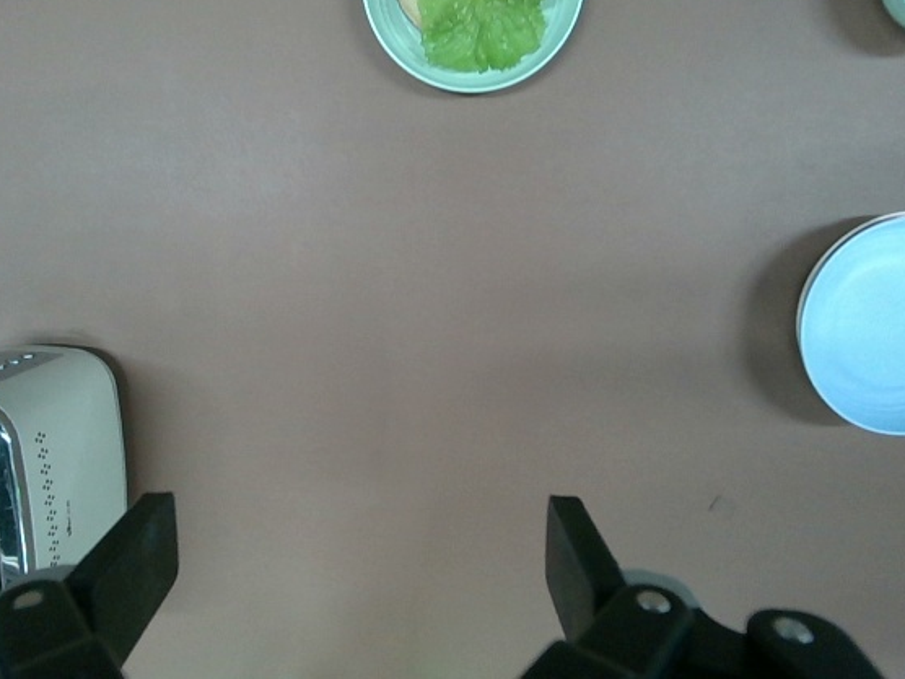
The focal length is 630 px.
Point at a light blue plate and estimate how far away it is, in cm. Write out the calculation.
Position in the image: (856, 316)
Edges: (856, 228), (856, 424)
Span in pixels = 424 − 228 = 196 px
Physical span ≈ 18.3 cm
Distance from the camera = focal length × physical span ÷ span in pixels = 630 × 18.3 ÷ 196 = 58.8 cm
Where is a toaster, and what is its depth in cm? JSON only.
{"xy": [17, 425], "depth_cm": 47.7}
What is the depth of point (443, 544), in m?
0.650
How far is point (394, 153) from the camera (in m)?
0.598
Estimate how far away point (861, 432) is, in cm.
62.0
